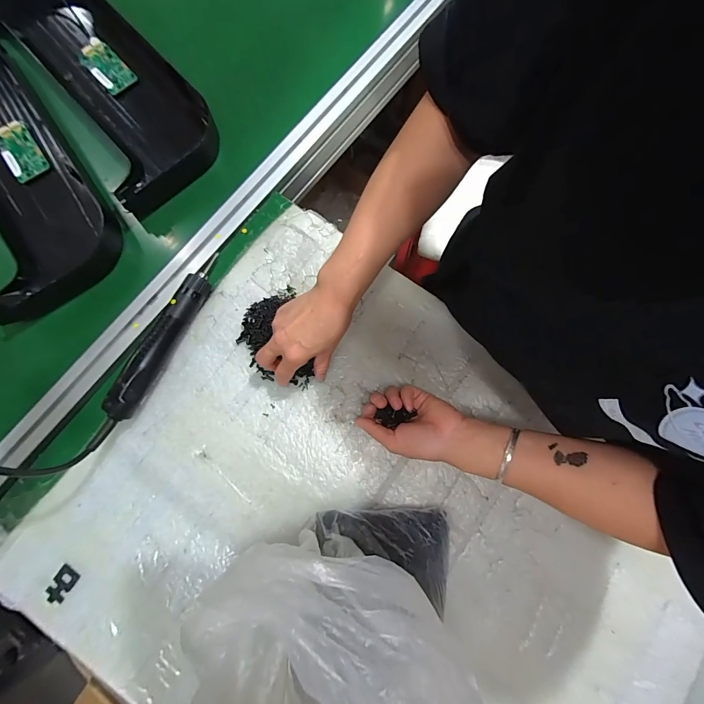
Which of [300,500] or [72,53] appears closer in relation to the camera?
[300,500]

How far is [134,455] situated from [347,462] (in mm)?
264

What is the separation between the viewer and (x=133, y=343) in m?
0.46

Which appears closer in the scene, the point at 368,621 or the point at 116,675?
the point at 368,621

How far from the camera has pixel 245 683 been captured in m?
0.22

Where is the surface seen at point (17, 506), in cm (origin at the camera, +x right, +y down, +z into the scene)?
(-41.2, 19.1, 42.0)

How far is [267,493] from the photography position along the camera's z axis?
41.3 cm

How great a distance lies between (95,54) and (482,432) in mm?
786

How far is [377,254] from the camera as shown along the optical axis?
0.34 meters

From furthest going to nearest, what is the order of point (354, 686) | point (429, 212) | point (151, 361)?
point (151, 361) → point (429, 212) → point (354, 686)

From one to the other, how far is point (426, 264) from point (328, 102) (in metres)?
0.40

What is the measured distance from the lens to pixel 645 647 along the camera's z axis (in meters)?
0.38

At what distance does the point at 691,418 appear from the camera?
172mm

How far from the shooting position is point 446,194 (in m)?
0.34

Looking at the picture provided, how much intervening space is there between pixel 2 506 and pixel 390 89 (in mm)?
841

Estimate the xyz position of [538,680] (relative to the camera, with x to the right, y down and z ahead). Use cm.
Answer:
(20.3, 35.7, 37.1)

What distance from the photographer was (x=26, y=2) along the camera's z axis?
0.56 metres

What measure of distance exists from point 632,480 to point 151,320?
0.55 m

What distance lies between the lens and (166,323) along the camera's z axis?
0.43m

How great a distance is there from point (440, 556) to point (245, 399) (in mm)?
288

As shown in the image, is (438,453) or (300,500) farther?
(300,500)

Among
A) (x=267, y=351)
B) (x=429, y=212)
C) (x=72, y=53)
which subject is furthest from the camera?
(x=72, y=53)

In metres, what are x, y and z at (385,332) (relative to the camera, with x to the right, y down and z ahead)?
(0.045, -0.025, 0.451)
